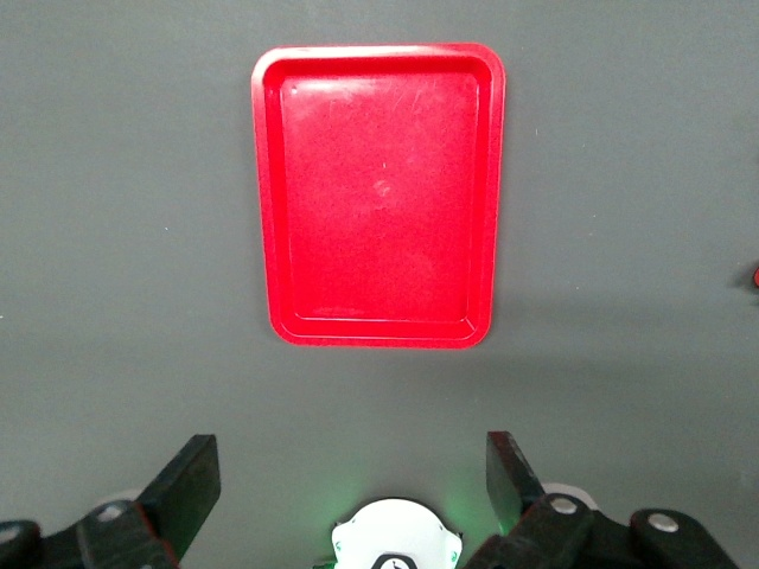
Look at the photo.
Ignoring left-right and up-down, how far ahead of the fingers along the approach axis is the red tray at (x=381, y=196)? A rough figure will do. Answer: 38 centimeters.
